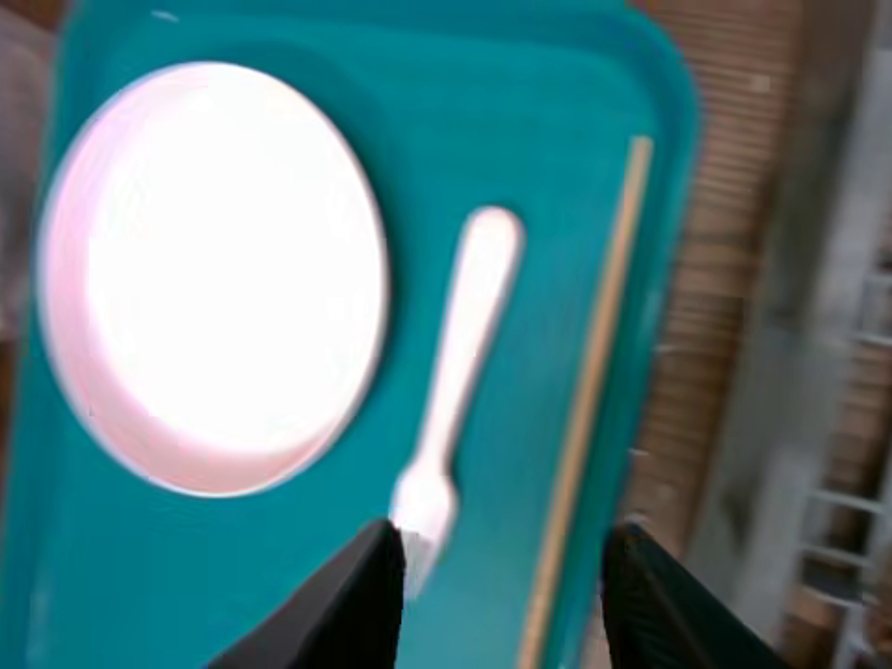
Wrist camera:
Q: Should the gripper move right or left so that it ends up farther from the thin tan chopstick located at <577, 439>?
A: left
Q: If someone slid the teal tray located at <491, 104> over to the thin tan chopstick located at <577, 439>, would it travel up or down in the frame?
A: down
